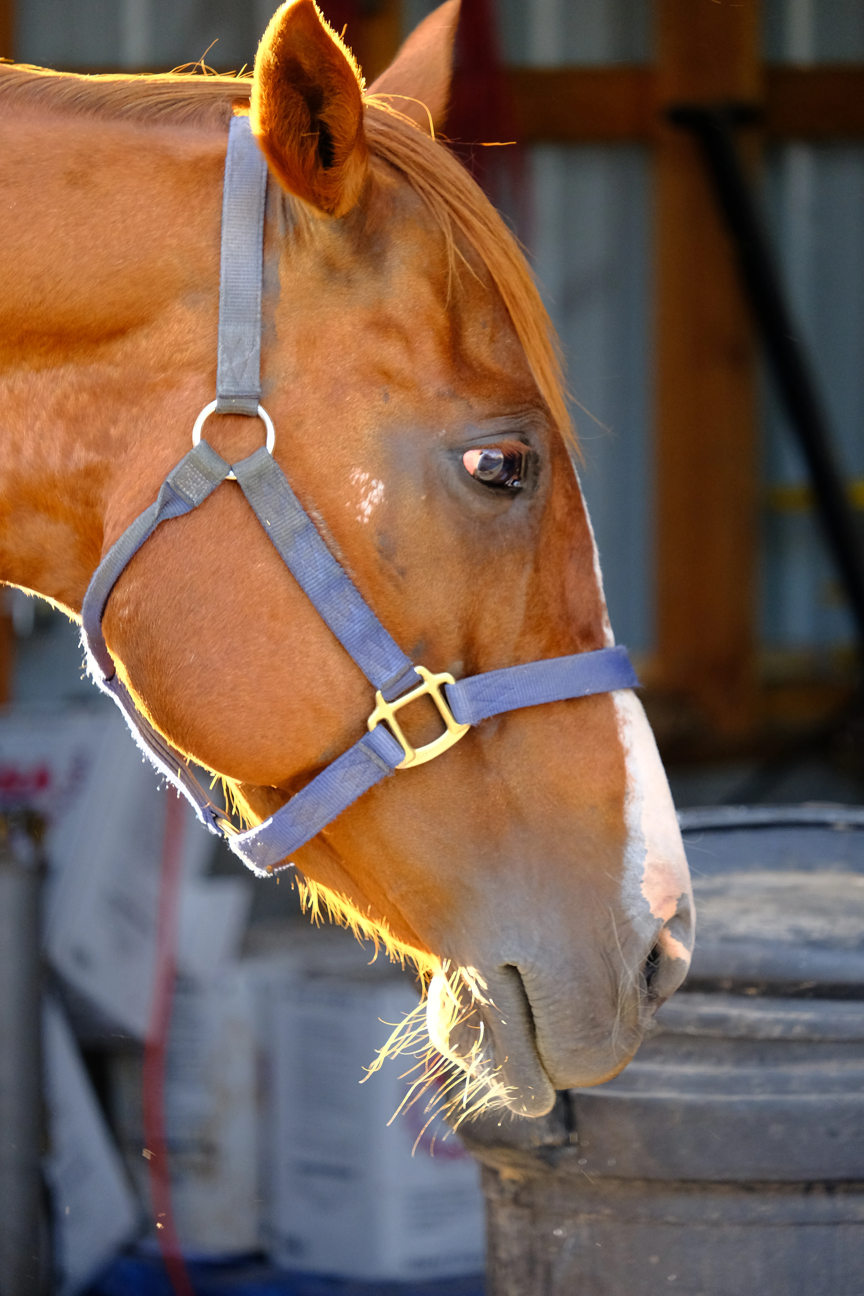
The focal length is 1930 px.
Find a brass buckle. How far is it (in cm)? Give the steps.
Pixel: (410, 697)
Opposite edges: (408, 769), (428, 670)
Size in pixels = sqrt((428 - 408)^2 + (769 - 670)^2) = 101 px
True size ≈ 6.2 cm
Distance = focal length * true size / size in pixels = 1930 * 6.2 / 101 = 118.5 cm
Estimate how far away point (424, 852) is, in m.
1.22
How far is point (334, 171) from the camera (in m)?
1.17
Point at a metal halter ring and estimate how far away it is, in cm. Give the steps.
Pixel: (261, 416)
Opposite edges: (194, 425), (275, 434)
Size in pixels = sqrt((275 - 194)^2 + (434 - 425)^2) = 81 px
True size ≈ 5.0 cm
Distance = focal length * true size / size in pixels = 1930 * 5.0 / 81 = 119.1 cm
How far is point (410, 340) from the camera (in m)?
1.21
